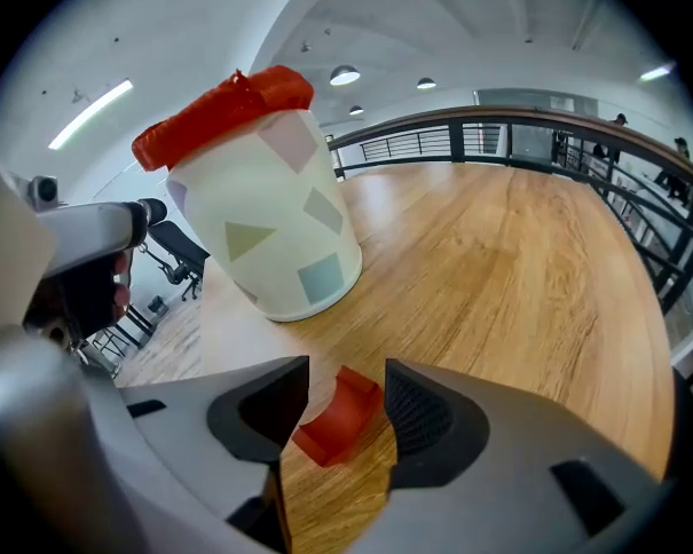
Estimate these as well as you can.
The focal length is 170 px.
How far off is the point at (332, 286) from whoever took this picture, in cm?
19

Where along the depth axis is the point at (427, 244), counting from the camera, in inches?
9

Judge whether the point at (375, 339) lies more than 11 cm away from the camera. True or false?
true

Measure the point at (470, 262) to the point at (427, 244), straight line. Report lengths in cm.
7

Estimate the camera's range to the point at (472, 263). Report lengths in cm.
19

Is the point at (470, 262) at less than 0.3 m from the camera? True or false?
true

